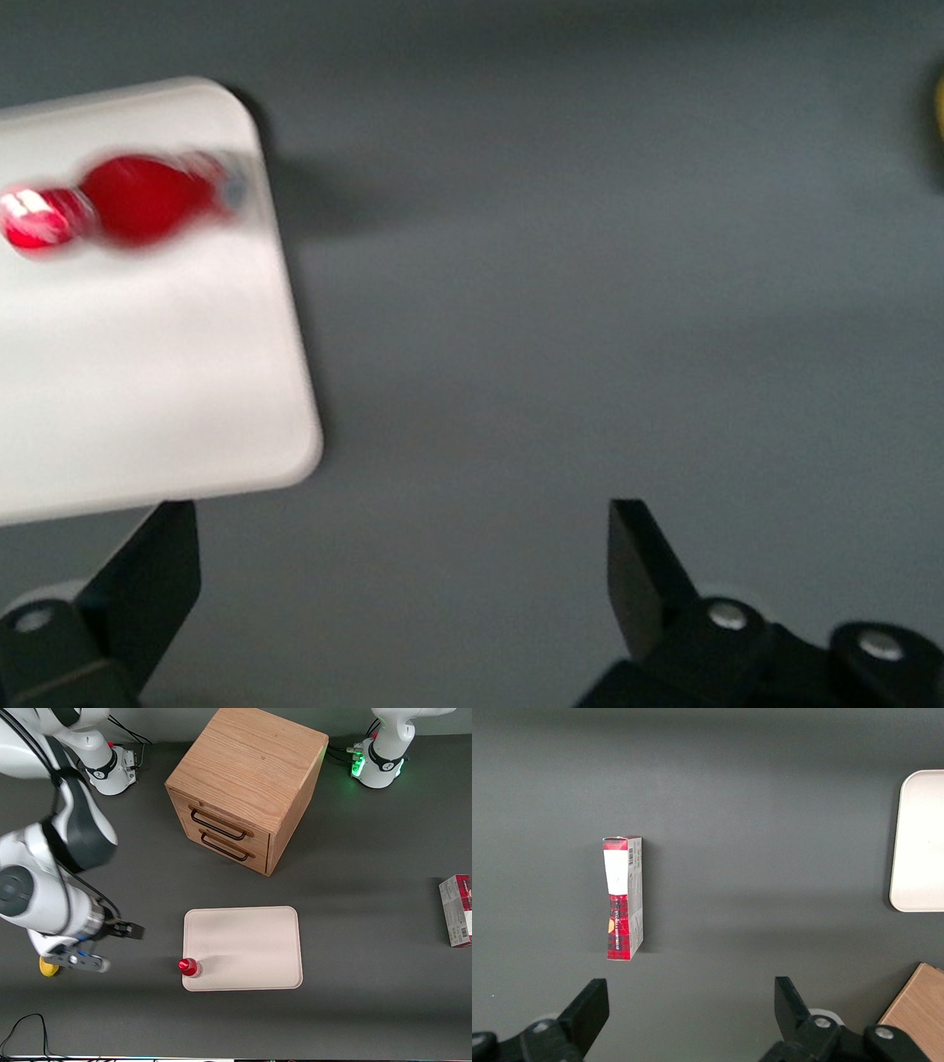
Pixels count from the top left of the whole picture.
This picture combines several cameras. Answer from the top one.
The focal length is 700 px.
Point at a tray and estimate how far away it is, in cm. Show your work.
Position in the image: (69, 382)
Edges: (34, 108), (91, 513)
Apparent size = sqrt((91 - 34)^2 + (513 - 108)^2) = 409 px
True size: about 27.1 cm
Distance from the camera = focal length * true size / apparent size = 700 * 27.1 / 409 = 46.4 cm
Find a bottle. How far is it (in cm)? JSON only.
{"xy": [141, 198], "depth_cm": 29.2}
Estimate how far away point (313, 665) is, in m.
0.498
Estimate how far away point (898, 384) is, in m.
0.452
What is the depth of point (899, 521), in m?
0.471
